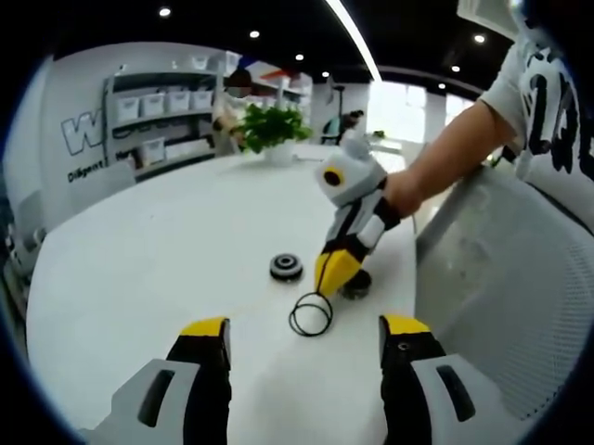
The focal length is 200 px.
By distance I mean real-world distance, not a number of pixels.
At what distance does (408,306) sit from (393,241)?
154 mm

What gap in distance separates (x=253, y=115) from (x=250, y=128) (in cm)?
8.0

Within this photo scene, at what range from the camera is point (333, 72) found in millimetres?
3928

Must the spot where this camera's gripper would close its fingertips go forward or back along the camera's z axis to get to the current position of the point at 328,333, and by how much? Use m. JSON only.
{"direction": "forward", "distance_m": 0.066}

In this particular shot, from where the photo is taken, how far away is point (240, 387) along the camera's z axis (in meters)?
0.123

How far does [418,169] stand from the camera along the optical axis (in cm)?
24.6

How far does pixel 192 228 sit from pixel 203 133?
2.732 meters

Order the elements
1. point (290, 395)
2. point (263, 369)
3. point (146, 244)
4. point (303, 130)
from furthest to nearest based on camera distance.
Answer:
1. point (303, 130)
2. point (146, 244)
3. point (263, 369)
4. point (290, 395)

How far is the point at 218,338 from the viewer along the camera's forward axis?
0.257 feet

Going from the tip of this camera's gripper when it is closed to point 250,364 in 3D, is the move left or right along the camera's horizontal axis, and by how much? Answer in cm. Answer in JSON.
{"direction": "left", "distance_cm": 5.1}

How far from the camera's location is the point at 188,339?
0.241ft

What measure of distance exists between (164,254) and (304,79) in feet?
16.115

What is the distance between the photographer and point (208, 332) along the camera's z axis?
0.082 metres

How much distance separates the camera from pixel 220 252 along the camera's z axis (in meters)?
0.296

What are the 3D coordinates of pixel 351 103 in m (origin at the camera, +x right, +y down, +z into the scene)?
(1.224, -3.095, 4.094)

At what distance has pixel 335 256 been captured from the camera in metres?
0.195

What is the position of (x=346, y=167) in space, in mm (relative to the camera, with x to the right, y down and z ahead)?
(52, -71, 219)

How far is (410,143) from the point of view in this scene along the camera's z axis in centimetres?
391.2

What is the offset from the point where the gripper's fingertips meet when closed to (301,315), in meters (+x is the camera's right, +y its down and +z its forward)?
(-0.004, 0.038, 0.085)

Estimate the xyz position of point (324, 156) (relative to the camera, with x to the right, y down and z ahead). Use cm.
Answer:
(13.9, -44.6, 116.7)

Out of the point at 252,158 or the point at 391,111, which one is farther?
the point at 391,111

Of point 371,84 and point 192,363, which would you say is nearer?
point 192,363

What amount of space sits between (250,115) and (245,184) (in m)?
0.418

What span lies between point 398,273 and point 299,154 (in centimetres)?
108.2

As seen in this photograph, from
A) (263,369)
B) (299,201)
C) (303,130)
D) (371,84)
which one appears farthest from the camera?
(371,84)

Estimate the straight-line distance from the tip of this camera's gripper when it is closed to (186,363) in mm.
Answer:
79

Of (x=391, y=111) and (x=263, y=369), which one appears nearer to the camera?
(x=263, y=369)
